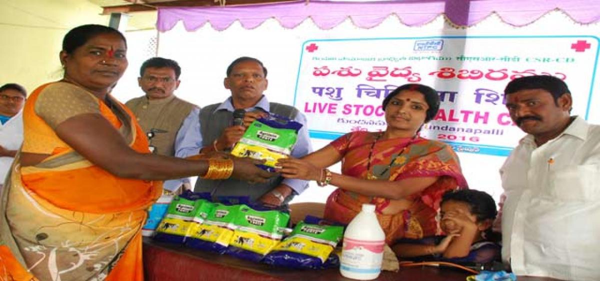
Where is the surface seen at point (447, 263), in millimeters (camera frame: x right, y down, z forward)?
(514, 429, 1822)

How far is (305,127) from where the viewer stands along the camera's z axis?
3.01 m

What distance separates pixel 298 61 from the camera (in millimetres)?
4555

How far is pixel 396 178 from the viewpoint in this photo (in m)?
2.14

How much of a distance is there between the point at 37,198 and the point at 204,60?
12.2 ft

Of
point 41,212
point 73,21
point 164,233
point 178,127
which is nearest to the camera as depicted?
point 41,212

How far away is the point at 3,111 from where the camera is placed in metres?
5.25

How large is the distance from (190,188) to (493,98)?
7.29 ft

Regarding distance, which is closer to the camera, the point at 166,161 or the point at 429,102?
the point at 166,161

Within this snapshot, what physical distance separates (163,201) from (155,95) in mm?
1484

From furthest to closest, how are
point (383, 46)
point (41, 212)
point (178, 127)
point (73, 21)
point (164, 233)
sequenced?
point (73, 21), point (383, 46), point (178, 127), point (164, 233), point (41, 212)

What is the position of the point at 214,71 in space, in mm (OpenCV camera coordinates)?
(-842, -679, 5172)

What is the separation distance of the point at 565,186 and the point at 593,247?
0.75ft

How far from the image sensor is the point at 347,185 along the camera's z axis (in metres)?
2.11

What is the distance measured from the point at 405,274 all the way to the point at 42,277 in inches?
46.7

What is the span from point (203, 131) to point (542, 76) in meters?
1.83

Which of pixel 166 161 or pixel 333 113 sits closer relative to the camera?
pixel 166 161

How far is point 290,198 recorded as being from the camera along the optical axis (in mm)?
2891

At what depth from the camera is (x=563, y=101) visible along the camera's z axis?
2.05 metres

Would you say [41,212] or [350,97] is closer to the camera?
[41,212]

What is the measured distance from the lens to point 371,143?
2.31 meters

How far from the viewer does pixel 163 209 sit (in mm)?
2129

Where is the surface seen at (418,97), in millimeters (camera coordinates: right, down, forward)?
(515, -188, 2281)
